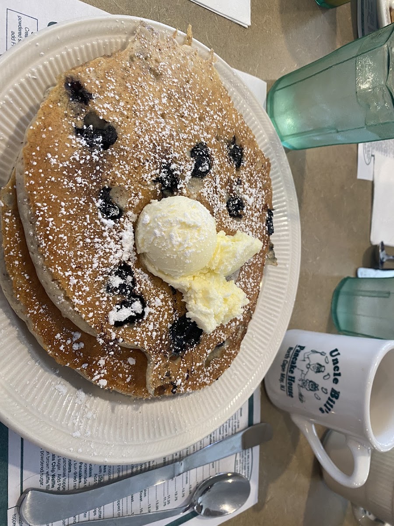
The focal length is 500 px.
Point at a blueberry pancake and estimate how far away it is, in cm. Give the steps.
Pixel: (113, 181)
Opposite edges: (139, 26), (153, 392)
Apparent size = √((153 - 139)² + (392 - 26)²) = 366 px
Actual size ≈ 19.4 cm
Distance = focal length × actual size / apparent size = 500 × 19.4 / 366 = 26.5 cm
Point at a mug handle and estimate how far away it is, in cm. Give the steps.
Pixel: (328, 463)
Opposite edges: (290, 415), (367, 478)
Apparent size = √((367 - 290)² + (478 - 415)²) = 99 px
Actual size ≈ 6.4 cm
Distance = focal length × actual size / apparent size = 500 × 6.4 / 99 = 32.3 cm
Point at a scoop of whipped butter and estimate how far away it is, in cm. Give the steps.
Pixel: (194, 257)
Opposite edges: (151, 200), (238, 314)
Apparent size = √((238 - 151)² + (314 - 200)²) = 143 px
Actual size ≈ 7.8 cm
Distance = focal length × actual size / apparent size = 500 × 7.8 / 143 = 27.3 cm
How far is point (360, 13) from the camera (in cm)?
44.7
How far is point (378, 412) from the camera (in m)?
0.345
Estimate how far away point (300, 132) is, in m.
0.380
